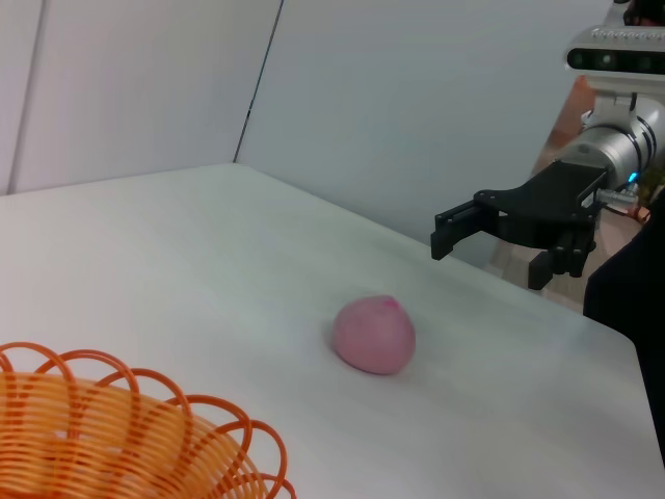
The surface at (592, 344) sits 69 cm from the camera.
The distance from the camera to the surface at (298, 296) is 55 cm.
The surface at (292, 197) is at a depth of 83 cm.
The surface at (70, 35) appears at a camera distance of 54 cm.
